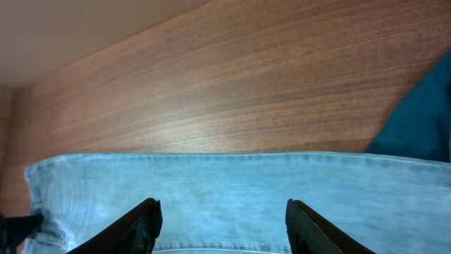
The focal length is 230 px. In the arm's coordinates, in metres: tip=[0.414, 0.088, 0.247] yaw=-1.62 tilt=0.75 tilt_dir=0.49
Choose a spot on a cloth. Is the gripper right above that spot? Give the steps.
Cloth: at (381, 195)
Where the gripper would land: (302, 182)
Gap right in the picture ≈ 0.092 m
Gap up in the picture ≈ -0.012 m
Picture right, in the arm's axes = (cos(yaw), sin(yaw)) = (cos(-1.62), sin(-1.62)) = (-0.049, -0.999)
Picture up, in the arm's axes = (-sin(yaw), cos(yaw)) = (0.999, -0.049)
Move = gap right × picture right + gap up × picture up = 0.092 × (-0.049, -0.999) + (-0.012) × (0.999, -0.049) = (-0.016, -0.091) m
Target = tip + move = (0.414, 0.088) + (-0.016, -0.091) = (0.398, -0.003) m
Distance to move = √((-0.016)² + (-0.091)²) = 0.092 m
Lined up (within 0.02 m)? 0.092 ≥ 0.02, so no
